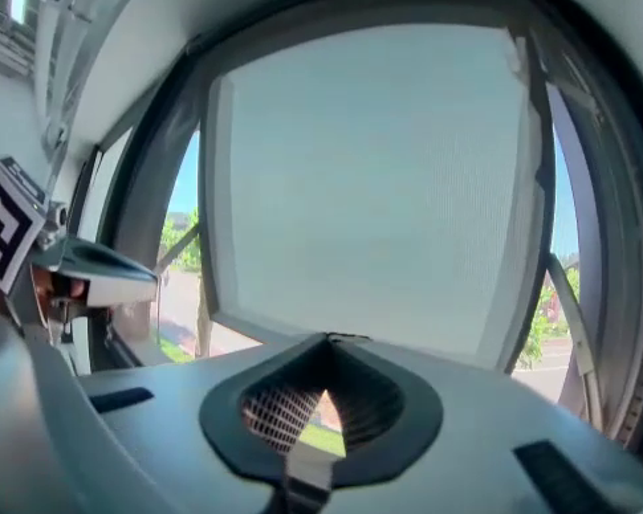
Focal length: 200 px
Please give distance of the spot at pixel (x=340, y=288) from the spot at pixel (x=206, y=273). (in cm) Digits only.
41.0

Say which is more distant from the camera: the spot at pixel (x=407, y=121) or the spot at pixel (x=340, y=288).
spot at pixel (x=340, y=288)

Which is nearer in depth, the spot at pixel (x=170, y=204) or the spot at pixel (x=393, y=170)?
spot at pixel (x=393, y=170)

If I drew a straight line from the spot at pixel (x=344, y=309) to the spot at pixel (x=196, y=290), how long would it be, in cm? Digits only.
44.9

Depth-wise, which is further back, the spot at pixel (x=344, y=309) or the spot at pixel (x=196, y=290)?
spot at pixel (x=196, y=290)

Checking: how far is the spot at pixel (x=206, y=273) from my camera right now, in cm? Digits only.
56.2

